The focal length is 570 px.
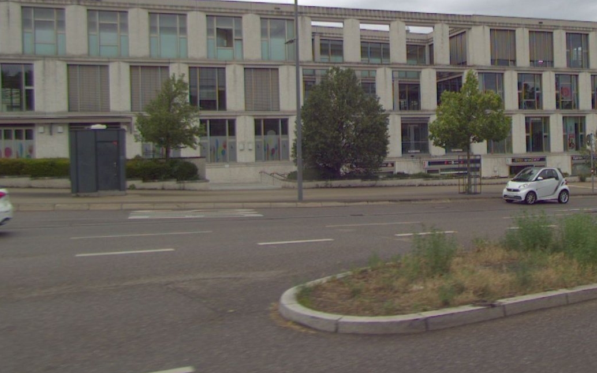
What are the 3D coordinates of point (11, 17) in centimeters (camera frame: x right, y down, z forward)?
(-2007, -1164, 4304)

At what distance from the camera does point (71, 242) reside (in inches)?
434

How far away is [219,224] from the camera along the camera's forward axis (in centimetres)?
1448

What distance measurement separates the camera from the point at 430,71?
4923 cm

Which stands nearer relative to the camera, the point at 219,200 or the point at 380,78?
the point at 219,200

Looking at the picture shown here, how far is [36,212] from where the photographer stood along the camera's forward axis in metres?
13.8

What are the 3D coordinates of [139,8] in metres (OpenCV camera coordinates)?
(-11.89, -13.02, 44.52)

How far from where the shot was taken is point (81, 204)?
65.3 feet

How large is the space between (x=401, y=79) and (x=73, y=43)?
3139cm

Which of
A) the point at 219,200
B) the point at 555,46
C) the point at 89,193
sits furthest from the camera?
the point at 555,46

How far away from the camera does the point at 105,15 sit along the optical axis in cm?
4443

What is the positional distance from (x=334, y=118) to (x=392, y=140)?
17744 mm

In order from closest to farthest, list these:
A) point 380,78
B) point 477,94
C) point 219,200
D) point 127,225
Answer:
point 127,225 < point 219,200 < point 477,94 < point 380,78

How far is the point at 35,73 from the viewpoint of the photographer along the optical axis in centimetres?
4348

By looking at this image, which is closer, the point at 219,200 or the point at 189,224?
the point at 189,224

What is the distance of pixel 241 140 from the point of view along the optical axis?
152ft

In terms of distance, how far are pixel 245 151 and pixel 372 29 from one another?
1971 centimetres

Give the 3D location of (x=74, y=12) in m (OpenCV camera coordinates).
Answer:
(-16.15, -12.31, 43.68)

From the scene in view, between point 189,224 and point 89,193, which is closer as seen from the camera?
point 189,224

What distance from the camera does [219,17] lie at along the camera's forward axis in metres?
46.8

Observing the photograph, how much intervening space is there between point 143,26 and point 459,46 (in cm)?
2809

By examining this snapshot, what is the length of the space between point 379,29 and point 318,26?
21.3 feet

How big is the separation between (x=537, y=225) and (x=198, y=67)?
40.9 meters
